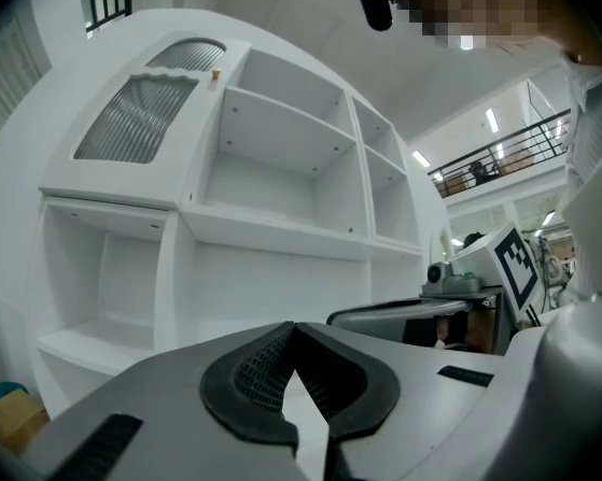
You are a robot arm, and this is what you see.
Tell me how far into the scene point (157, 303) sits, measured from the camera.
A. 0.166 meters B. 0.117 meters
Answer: A
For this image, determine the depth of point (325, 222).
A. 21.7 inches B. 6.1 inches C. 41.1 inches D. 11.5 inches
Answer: A
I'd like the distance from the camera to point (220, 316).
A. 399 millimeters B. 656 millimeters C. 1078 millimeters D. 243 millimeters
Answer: A
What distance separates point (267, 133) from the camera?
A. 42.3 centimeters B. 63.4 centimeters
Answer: A
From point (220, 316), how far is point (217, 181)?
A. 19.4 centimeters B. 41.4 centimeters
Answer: B
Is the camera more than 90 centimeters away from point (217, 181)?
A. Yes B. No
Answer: B
